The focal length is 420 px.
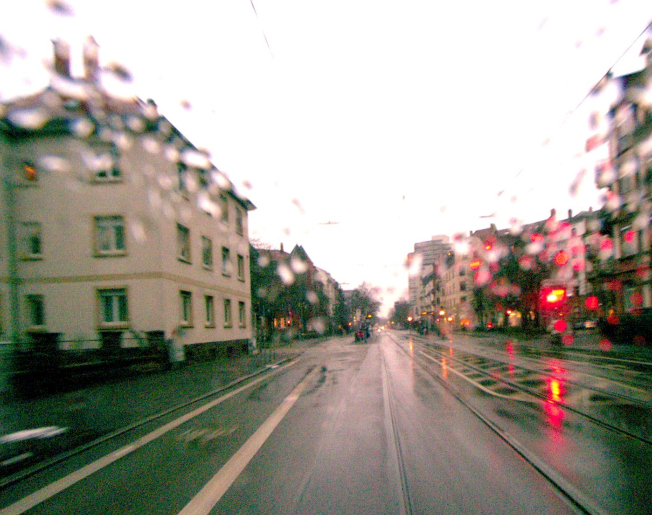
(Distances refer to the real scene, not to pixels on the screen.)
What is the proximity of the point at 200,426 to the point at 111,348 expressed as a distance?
27.4 feet

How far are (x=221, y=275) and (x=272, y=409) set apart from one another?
16.7 metres

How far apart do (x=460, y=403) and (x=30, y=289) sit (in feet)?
60.6

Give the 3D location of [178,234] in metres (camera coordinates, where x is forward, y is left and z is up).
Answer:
(20.44, 6.47, 0.87)

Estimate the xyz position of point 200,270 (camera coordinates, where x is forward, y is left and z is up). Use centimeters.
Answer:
(2199, 605, -79)

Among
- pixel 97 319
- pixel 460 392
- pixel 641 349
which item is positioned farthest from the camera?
pixel 97 319

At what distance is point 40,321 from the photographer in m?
19.4

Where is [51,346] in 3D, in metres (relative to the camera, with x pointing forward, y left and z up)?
(11.93, 7.20, -2.43)

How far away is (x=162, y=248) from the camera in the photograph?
60.9 ft

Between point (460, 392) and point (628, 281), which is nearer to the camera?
point (460, 392)

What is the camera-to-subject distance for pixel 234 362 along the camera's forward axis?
22.1 meters

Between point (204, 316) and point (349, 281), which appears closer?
point (204, 316)

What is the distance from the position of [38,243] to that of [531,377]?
818 inches

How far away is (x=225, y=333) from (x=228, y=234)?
19.5 feet

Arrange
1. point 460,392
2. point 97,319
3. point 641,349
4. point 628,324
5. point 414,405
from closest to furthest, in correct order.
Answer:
point 414,405 < point 460,392 < point 641,349 < point 97,319 < point 628,324

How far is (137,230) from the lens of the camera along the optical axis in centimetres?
1870

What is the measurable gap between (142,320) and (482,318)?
6411 centimetres

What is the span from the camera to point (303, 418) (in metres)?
7.64

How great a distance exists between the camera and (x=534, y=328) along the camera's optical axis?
4270 centimetres

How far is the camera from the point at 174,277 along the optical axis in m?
19.3

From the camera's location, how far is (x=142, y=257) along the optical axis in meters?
18.5

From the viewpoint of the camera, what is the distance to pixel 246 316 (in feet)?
93.9

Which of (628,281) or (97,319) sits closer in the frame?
(97,319)
